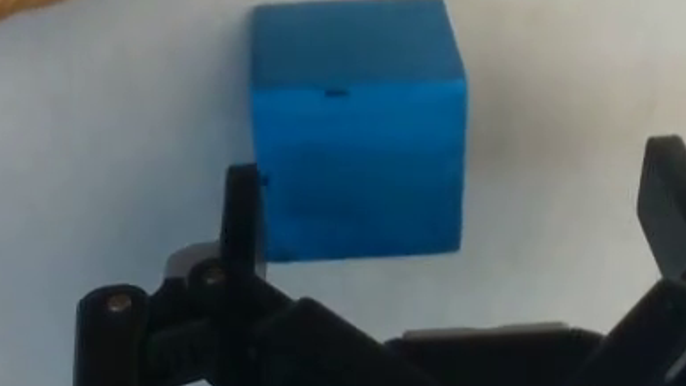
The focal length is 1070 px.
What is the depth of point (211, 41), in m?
0.290
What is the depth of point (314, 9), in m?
0.279
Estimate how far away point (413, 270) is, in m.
0.338
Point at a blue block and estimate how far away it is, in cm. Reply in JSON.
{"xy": [360, 94], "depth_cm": 24.4}
